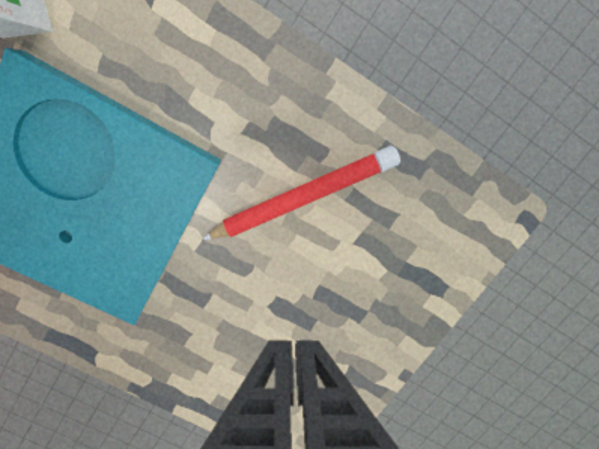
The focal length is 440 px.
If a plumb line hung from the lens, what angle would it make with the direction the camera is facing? 18°
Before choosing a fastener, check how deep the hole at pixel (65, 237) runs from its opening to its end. 0.7 cm
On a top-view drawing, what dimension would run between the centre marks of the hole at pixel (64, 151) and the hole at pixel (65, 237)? 4.1 cm
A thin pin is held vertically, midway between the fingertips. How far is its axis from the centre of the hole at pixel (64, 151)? 10.2 cm
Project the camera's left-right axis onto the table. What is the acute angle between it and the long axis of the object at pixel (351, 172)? 23°
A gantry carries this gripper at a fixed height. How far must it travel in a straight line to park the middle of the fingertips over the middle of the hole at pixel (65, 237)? 10.2 cm
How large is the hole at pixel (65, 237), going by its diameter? 0.6 cm
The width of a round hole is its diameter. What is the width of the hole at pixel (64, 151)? 4.6 cm
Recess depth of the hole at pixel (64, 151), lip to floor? 0.5 cm
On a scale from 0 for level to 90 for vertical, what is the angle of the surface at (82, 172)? 0°
